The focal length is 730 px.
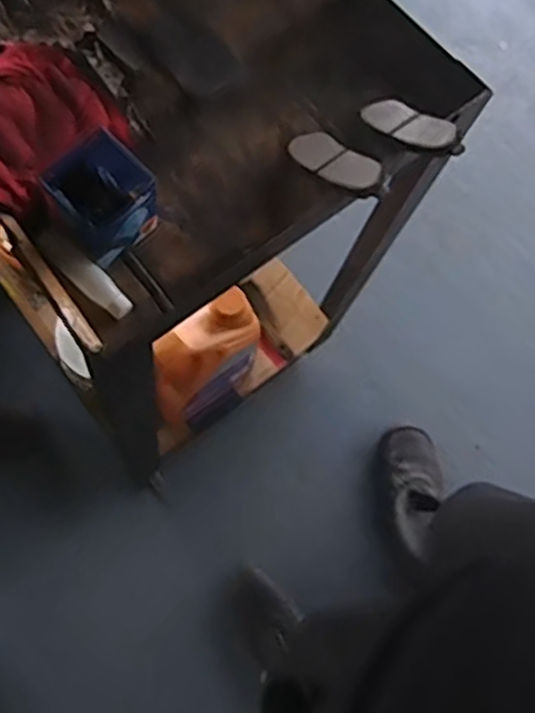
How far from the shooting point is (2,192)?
59.4 centimetres

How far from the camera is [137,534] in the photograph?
1.32 m

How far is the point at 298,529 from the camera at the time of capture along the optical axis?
134.2 centimetres

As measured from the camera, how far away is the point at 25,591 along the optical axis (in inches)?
50.49

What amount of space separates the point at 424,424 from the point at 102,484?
23.78 inches

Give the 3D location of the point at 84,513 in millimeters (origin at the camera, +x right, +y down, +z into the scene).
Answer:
(-328, 274, 1321)

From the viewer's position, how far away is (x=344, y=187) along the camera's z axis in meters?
0.64

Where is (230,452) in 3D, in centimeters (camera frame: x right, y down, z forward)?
(-7.1, 16.9, 136.1)

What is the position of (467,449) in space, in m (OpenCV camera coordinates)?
(0.360, 0.163, 1.432)

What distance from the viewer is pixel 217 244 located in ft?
2.20

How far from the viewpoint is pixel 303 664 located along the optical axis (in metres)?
0.61

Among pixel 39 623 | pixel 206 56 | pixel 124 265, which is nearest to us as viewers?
pixel 124 265

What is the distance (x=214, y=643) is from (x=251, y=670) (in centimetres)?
7.2

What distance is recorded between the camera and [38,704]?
1.25 meters

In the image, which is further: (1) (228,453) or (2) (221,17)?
(1) (228,453)

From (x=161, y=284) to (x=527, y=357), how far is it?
1015 mm

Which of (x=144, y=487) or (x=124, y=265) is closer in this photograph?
(x=124, y=265)

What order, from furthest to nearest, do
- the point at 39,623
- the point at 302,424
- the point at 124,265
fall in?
the point at 302,424
the point at 39,623
the point at 124,265

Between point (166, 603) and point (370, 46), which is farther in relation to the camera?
point (166, 603)

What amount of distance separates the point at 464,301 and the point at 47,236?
1.04m

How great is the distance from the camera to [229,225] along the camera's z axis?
680mm

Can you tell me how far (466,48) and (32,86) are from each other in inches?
50.98

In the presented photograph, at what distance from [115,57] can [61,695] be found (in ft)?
3.40
